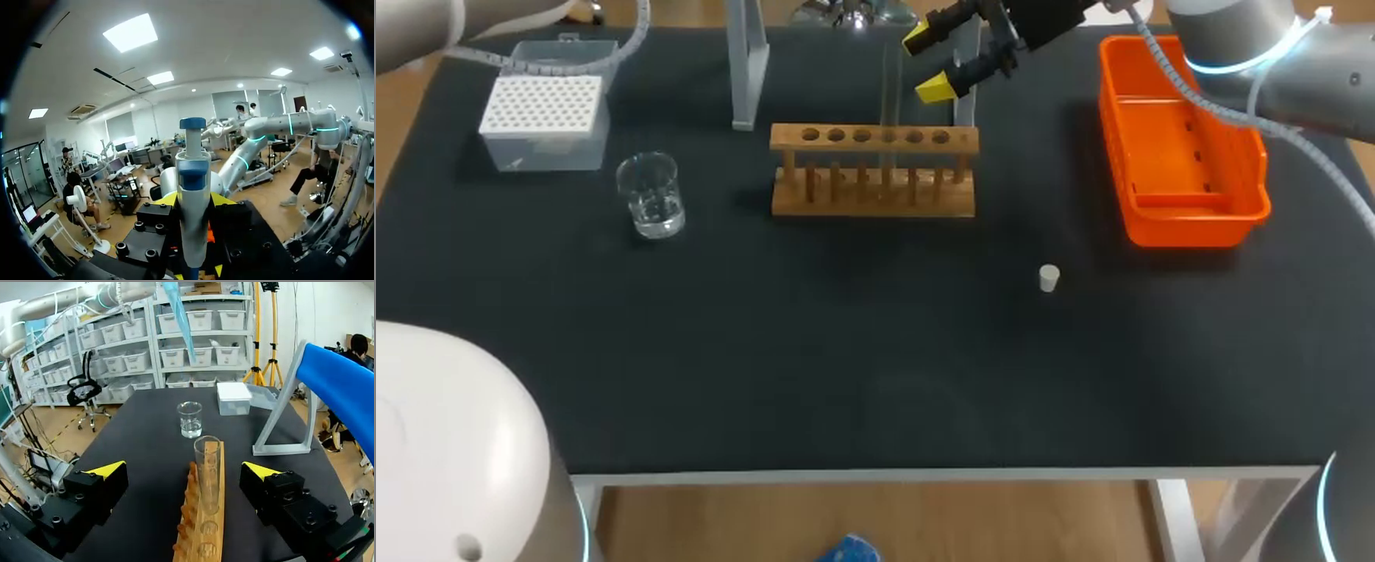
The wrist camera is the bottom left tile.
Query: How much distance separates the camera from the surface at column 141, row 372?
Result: ~186.8 cm
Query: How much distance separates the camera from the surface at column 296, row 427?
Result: ~41.9 cm
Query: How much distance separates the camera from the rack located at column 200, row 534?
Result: ~15.9 cm
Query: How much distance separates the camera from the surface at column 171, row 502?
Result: ~28.4 cm
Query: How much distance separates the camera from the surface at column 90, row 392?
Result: ~163.0 cm
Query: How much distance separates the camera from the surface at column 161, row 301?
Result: ~137.5 cm
